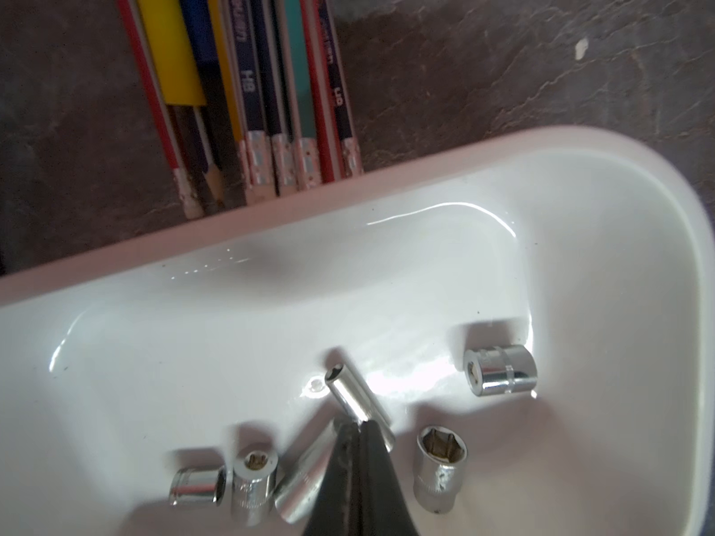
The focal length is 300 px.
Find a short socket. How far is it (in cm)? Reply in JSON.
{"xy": [441, 449], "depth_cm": 15.1}
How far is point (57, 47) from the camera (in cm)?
11.0
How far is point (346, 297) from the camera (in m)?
0.136
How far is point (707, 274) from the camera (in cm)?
8.1
